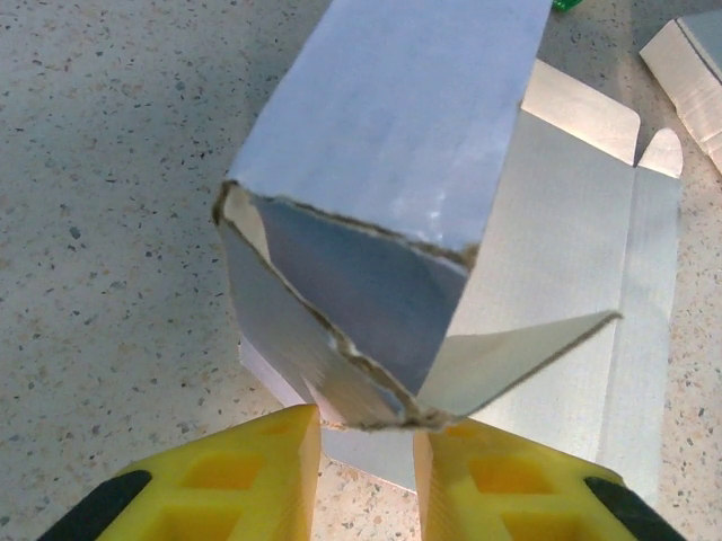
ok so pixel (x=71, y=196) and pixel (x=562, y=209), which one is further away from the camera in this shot pixel (x=562, y=209)
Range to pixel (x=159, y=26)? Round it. approximately 0.22 metres
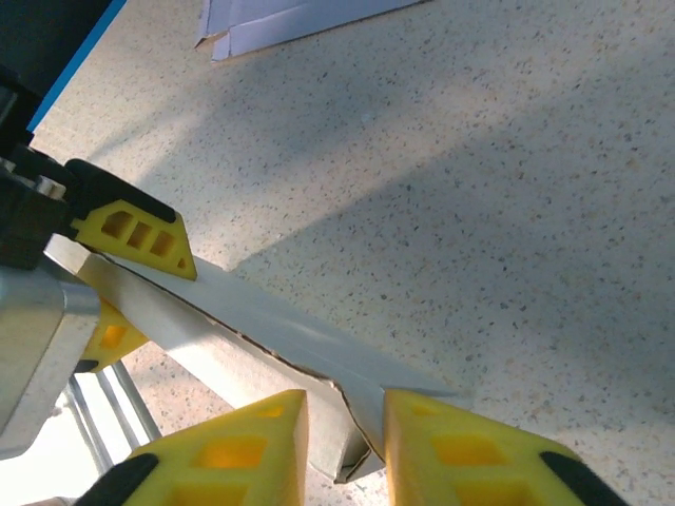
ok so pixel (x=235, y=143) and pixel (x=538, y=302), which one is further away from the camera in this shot pixel (x=235, y=143)
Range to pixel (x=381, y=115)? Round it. approximately 0.30 metres
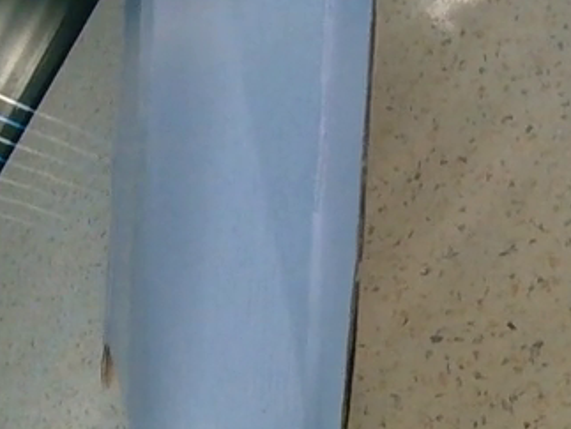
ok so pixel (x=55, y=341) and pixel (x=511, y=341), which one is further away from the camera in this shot pixel (x=55, y=341)
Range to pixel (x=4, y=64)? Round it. approximately 0.60 metres
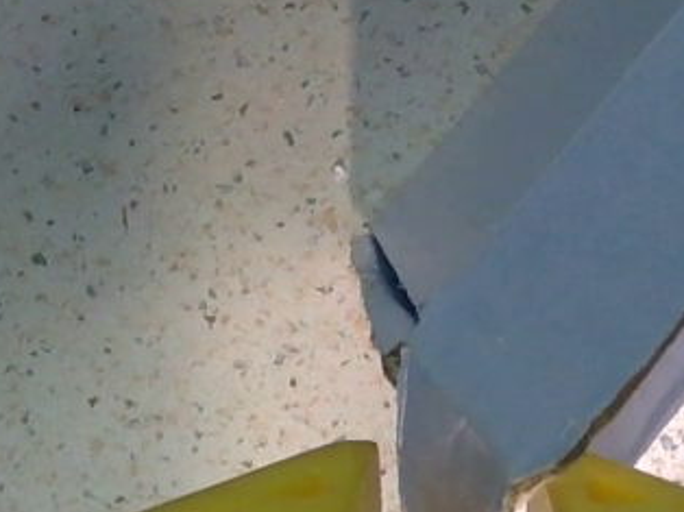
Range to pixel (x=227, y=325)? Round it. approximately 0.23 metres
